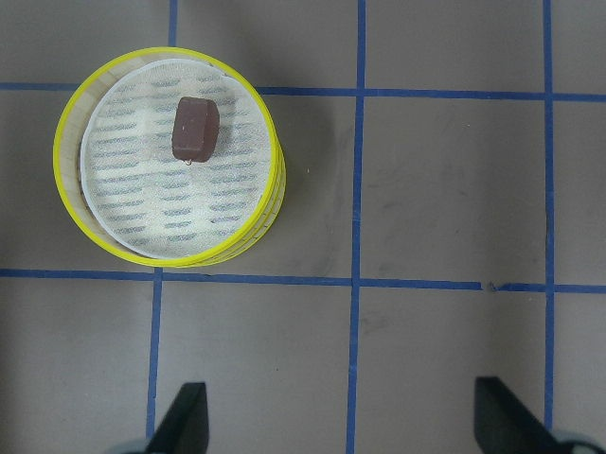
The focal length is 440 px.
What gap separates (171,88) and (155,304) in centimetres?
25.8

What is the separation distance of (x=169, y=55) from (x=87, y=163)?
0.463 feet

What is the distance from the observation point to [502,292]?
1.749 feet

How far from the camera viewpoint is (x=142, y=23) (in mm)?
557

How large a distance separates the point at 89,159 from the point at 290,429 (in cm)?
38.6

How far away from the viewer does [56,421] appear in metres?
0.54

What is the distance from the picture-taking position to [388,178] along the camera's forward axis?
1.781 ft

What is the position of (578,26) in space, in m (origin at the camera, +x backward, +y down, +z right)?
(-0.547, -0.250, 0.339)

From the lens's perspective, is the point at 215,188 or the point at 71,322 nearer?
the point at 215,188

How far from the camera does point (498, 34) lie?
54.9cm

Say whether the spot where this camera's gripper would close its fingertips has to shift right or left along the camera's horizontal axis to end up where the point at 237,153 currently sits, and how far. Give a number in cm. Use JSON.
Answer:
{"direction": "left", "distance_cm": 8.6}

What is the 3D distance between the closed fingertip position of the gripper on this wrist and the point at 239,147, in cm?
34.1

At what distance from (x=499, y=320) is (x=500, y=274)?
0.181 ft

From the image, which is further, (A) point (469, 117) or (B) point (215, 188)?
(A) point (469, 117)

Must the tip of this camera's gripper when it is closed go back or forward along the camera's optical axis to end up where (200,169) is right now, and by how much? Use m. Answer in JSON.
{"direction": "forward", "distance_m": 0.301}

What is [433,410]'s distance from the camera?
52.8cm

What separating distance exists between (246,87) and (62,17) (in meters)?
0.32

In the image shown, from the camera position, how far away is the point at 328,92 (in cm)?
54.9

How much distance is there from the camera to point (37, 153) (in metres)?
0.55

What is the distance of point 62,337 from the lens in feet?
1.77

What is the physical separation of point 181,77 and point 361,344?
1.208 feet

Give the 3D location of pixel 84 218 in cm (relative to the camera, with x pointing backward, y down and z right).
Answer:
(-43.7, -0.5, -22.4)

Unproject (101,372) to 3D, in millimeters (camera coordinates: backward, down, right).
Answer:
(-537, 183, -255)

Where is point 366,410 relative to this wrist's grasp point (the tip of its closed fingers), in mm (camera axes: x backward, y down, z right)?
(-369, 166, 60)
